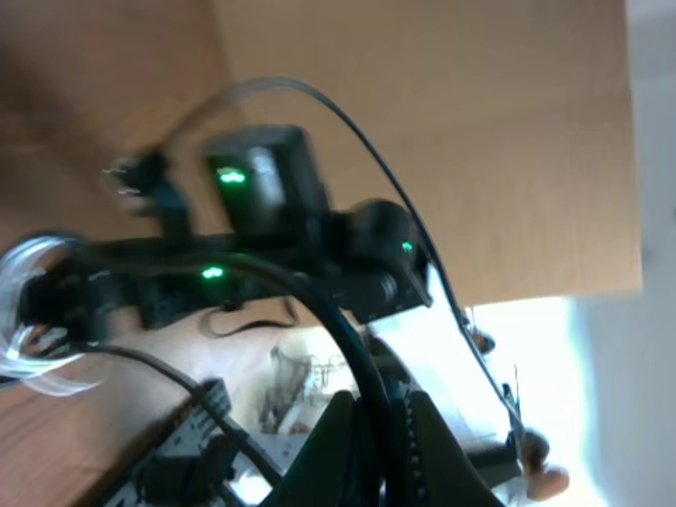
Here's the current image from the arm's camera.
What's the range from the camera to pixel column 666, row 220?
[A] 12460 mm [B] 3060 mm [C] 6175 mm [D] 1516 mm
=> B
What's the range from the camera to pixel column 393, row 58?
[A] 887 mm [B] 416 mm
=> A
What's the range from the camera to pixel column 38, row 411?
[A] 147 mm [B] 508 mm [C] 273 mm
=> B
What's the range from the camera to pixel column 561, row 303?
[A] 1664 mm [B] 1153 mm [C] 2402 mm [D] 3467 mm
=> D
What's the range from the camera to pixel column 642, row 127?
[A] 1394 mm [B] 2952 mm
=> B
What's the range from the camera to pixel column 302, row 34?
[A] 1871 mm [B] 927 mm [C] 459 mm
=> B
